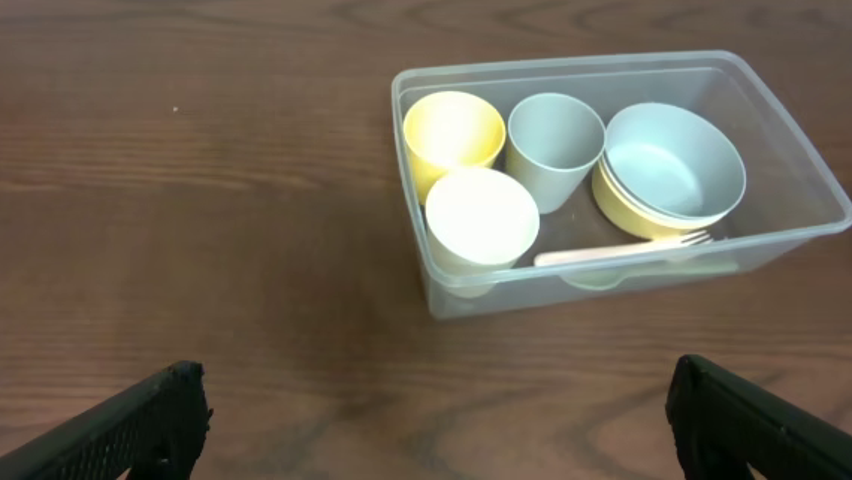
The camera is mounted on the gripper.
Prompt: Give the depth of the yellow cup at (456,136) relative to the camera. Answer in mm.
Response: About 409 millimetres.

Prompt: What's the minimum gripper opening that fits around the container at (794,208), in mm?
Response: About 195 millimetres.

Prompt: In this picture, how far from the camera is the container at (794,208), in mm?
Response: About 379 millimetres.

